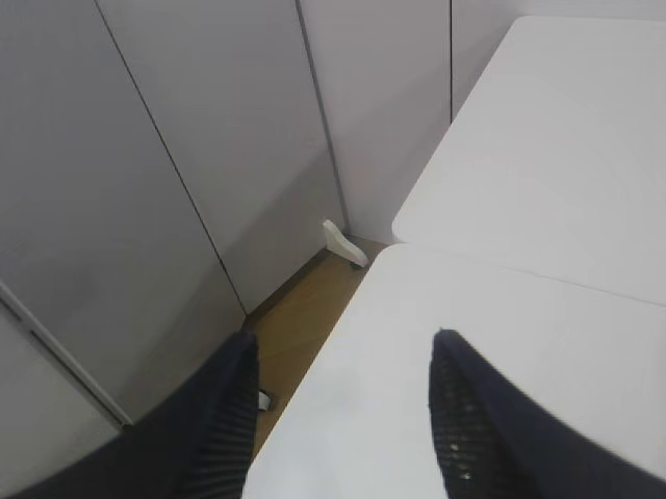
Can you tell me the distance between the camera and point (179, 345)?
104.8 cm

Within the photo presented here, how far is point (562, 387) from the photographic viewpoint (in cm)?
39.0

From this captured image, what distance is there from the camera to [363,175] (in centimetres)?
134.2

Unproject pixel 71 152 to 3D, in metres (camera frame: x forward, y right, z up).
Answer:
(0.761, -0.388, 0.117)

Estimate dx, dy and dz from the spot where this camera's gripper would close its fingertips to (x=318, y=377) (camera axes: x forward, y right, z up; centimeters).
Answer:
(30.8, -1.5, -9.0)

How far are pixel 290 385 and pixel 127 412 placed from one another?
385mm

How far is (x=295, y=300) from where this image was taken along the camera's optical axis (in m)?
1.382

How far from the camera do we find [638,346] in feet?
1.324

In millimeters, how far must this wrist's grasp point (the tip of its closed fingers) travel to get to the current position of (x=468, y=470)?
38

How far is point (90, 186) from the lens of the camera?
31.43 inches

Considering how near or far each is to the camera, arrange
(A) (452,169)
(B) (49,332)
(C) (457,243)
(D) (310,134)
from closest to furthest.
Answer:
(C) (457,243)
(A) (452,169)
(B) (49,332)
(D) (310,134)

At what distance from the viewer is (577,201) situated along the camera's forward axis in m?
0.532

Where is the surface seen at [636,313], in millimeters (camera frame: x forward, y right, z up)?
(425, 248, -67)

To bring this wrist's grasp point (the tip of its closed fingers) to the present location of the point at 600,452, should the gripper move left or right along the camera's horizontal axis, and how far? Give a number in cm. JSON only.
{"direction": "right", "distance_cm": 3.5}

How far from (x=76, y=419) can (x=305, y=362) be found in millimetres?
534

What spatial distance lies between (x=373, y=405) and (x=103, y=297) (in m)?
0.607

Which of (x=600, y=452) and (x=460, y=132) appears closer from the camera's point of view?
(x=600, y=452)

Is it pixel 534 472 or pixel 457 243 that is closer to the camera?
pixel 534 472

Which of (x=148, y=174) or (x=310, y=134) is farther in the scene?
(x=310, y=134)

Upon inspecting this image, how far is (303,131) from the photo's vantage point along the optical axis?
1.210 m

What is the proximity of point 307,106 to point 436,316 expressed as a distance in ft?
2.738

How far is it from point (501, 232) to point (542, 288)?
0.079 meters

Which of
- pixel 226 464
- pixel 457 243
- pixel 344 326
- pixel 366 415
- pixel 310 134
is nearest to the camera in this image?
pixel 226 464

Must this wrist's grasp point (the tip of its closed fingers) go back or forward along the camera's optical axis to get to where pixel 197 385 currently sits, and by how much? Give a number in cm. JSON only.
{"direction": "back", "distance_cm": 2.9}

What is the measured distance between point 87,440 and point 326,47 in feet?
2.885

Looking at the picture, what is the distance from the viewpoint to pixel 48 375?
767 millimetres

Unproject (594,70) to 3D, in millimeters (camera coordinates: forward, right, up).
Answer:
(716, 360, 224)
